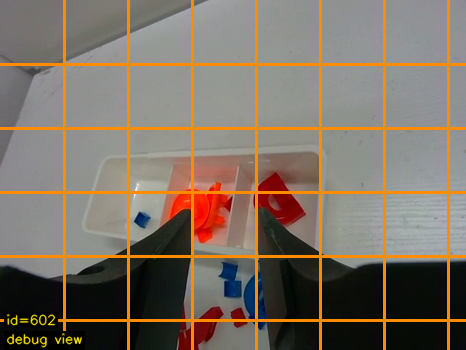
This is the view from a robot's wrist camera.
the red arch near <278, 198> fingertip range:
14 centimetres
